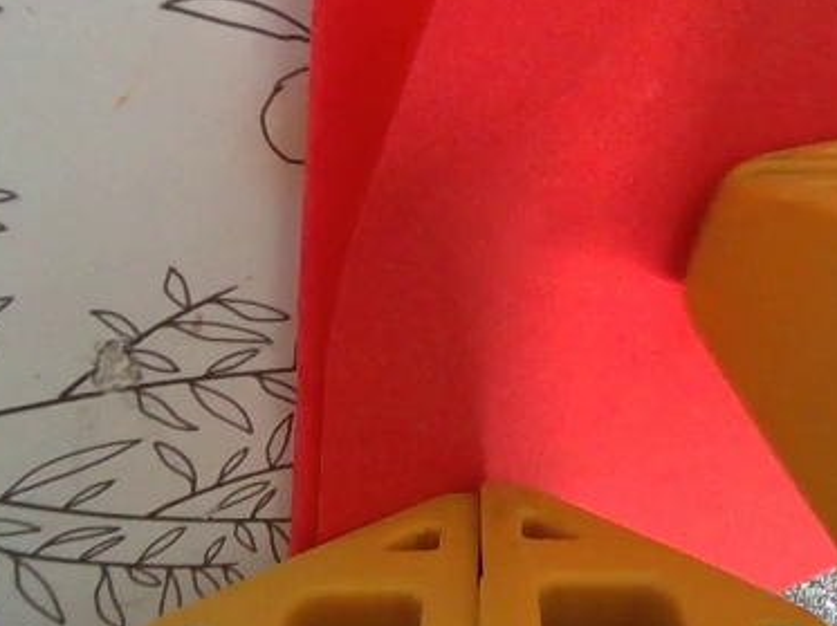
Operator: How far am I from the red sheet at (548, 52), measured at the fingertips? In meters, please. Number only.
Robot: 0.051
